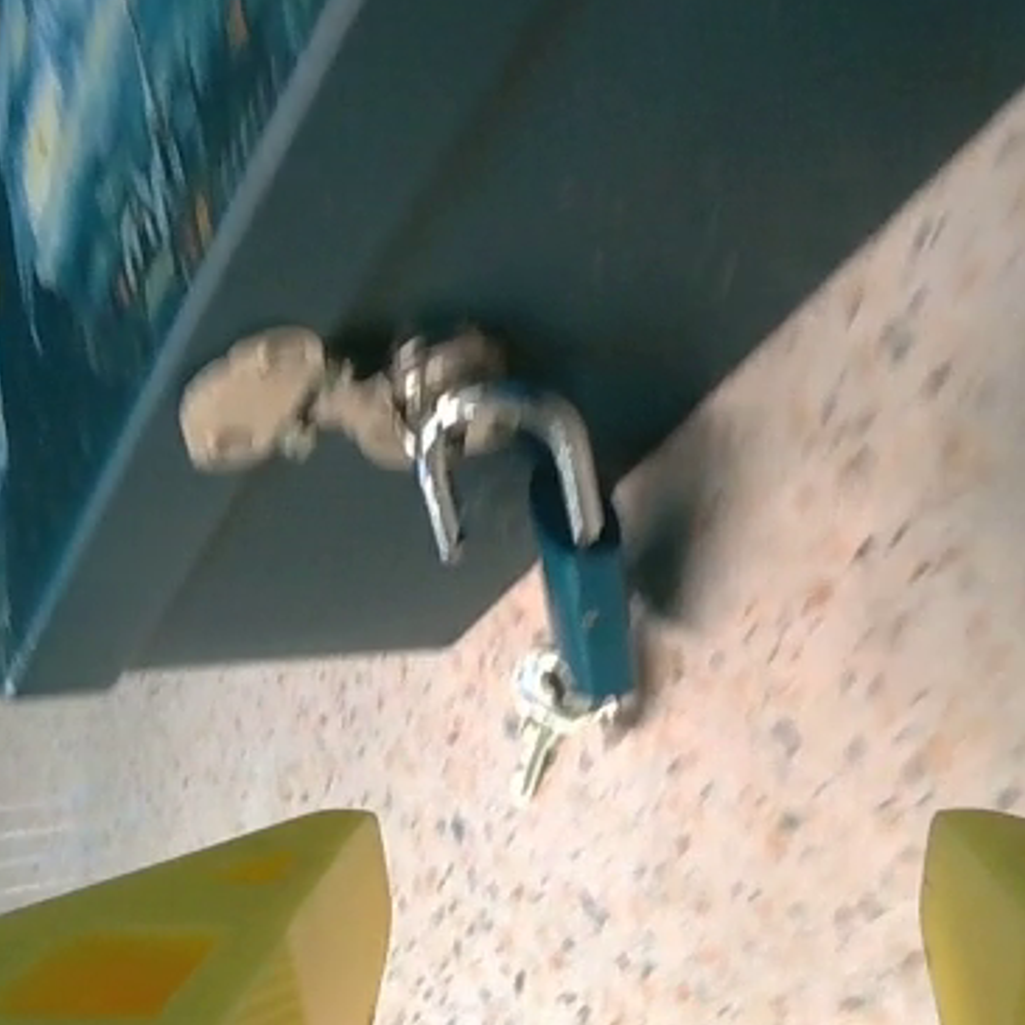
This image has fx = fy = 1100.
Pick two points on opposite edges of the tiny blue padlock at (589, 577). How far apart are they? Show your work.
Physical size ≈ 1.2 cm
Edges: (543, 586), (626, 571)
Size in the image = √((626 − 543)² + (586 − 571)²) = 84 px
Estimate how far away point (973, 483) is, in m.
0.122
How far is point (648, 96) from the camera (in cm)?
9.8
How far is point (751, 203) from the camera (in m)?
0.118
